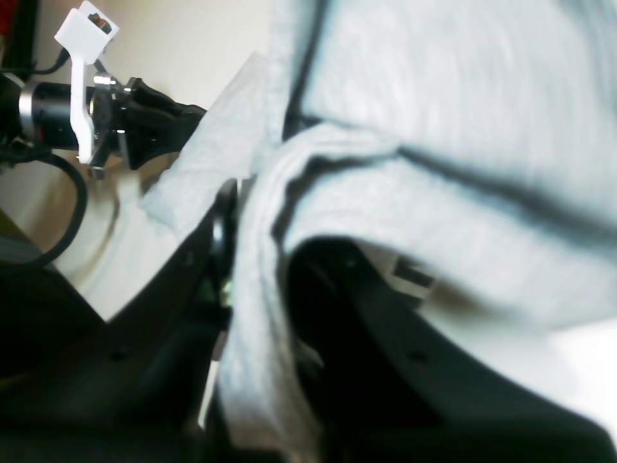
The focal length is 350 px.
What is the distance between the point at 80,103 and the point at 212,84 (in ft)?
0.478

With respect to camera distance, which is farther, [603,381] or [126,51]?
[126,51]

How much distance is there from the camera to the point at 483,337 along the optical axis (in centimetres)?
20.0

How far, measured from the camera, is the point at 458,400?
0.169 ft

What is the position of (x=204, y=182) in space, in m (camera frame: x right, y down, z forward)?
(-0.088, -0.042, 0.289)

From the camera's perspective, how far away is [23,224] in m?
0.482

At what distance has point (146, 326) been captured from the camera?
2.39 inches

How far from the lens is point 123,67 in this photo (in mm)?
479

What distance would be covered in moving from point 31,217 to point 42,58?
39.6 cm

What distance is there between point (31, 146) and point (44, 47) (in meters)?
0.572

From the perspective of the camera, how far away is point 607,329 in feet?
0.577

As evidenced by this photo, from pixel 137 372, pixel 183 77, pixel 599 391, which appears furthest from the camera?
pixel 183 77

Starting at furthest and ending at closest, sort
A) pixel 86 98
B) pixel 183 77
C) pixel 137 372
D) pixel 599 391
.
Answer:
pixel 183 77, pixel 86 98, pixel 599 391, pixel 137 372

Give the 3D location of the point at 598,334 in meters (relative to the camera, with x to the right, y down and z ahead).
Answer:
(0.133, 0.048, 0.177)

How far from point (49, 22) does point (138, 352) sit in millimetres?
957

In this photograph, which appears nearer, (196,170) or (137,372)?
(137,372)

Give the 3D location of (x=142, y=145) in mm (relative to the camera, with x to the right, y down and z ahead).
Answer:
(-154, -80, 311)

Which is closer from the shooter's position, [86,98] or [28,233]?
[86,98]

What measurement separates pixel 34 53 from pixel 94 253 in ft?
2.002

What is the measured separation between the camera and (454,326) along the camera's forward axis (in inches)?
7.96

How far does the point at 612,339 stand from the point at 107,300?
387mm

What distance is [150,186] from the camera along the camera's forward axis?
14.49 inches

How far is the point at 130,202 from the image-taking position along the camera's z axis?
1.232ft
